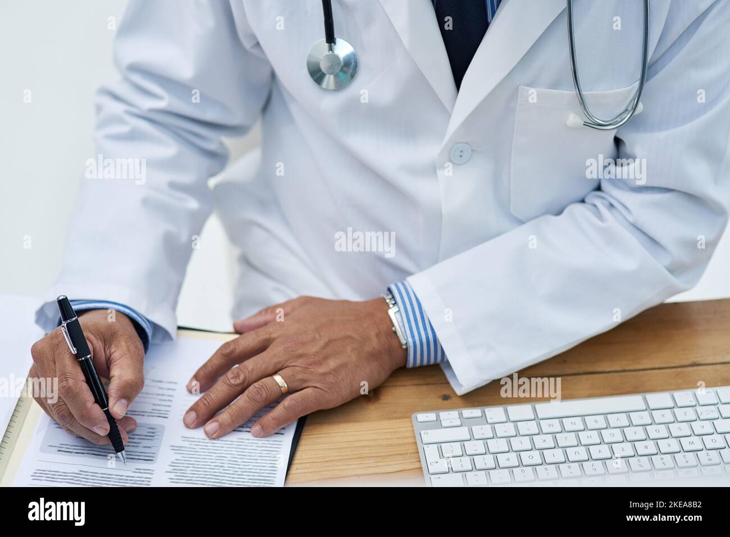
Query: How long does the keyboard key at 589,407 measure from end to end?
Result: It measures roughly 8.8 centimeters.
Query: Test: the stethoscope chest piece at 332,63 width greater than 2.2 centimeters?
Result: yes
Query: Before I go further, how long is the black pen at 87,367?
Result: Approximately 13.6 centimeters.
Query: How far are the shirt cuff at 116,306 and the paper with text at 160,439 from each other?
Result: Roughly 12.9 centimeters in a straight line.
Query: i need the depth for the keyboard key at 589,407
Result: Looks like 83.5 centimeters.
Query: How far is it from the black pen at 87,367 over to the keyboard key at 589,407?
Result: ~39.9 centimeters
